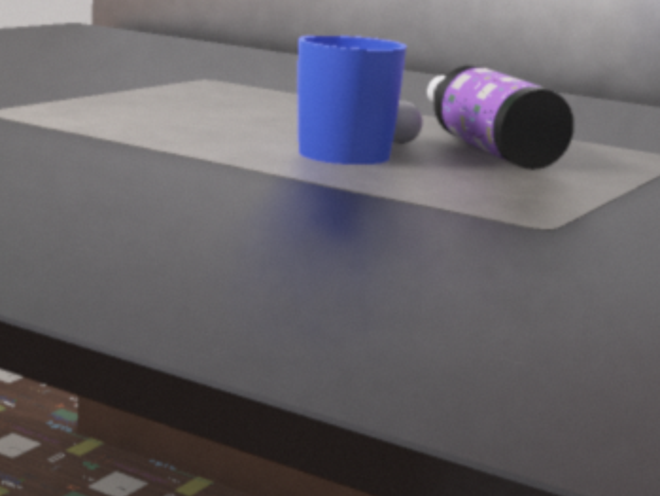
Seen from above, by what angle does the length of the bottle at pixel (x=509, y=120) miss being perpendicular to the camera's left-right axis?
Around 21 degrees.

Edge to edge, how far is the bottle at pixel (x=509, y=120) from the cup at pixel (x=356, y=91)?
Around 7 centimetres.

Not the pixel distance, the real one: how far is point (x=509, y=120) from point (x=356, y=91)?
Around 13 centimetres.

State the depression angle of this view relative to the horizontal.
Around 16 degrees.

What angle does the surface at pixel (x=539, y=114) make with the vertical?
Around 0 degrees.

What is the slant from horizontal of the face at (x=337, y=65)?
Around 88 degrees.

